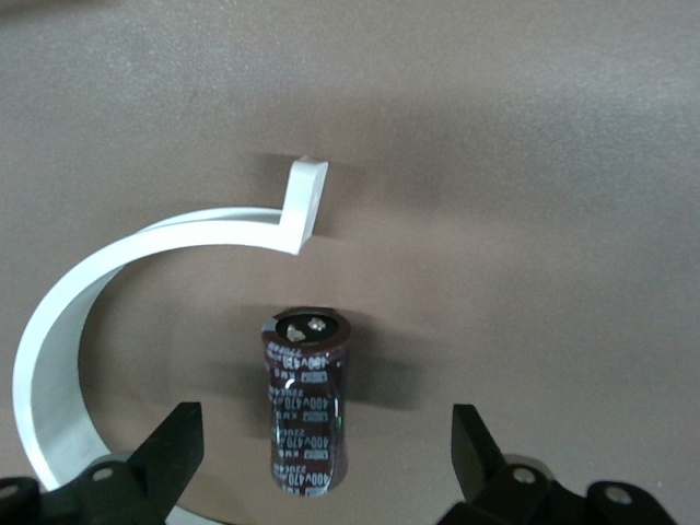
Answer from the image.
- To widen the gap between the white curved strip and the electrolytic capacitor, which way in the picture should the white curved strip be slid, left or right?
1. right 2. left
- 2. left
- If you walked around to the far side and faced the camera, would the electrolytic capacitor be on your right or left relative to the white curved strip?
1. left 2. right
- 1. left
